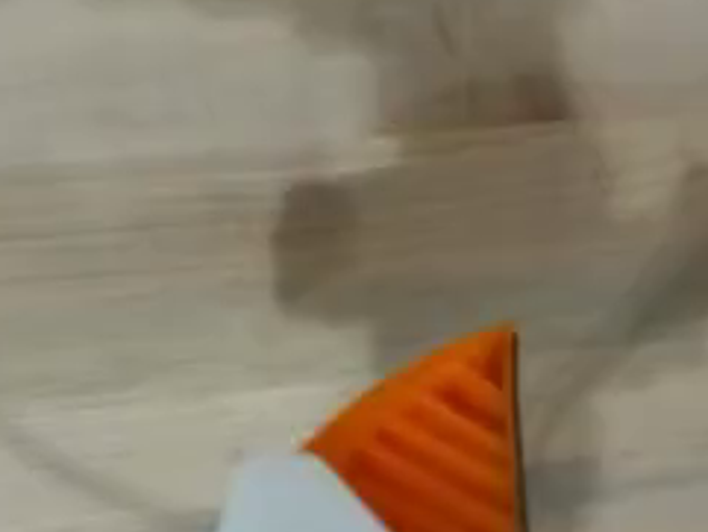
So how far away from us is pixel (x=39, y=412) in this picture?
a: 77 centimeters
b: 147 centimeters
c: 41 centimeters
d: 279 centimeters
c

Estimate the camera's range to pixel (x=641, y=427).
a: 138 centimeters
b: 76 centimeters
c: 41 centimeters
c

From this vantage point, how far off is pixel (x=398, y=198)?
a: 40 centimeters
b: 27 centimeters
a

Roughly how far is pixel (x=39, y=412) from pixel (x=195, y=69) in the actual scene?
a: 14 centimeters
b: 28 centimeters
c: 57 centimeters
a

